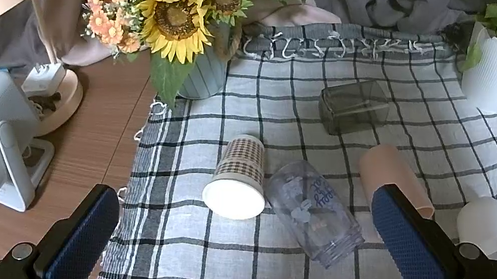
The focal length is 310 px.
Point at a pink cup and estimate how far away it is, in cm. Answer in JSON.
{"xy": [383, 166], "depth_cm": 33.8}
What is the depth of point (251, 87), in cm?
54.8
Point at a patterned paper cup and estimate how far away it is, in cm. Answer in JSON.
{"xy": [233, 193], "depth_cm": 33.8}
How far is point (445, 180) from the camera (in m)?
0.37
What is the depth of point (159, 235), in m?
0.35
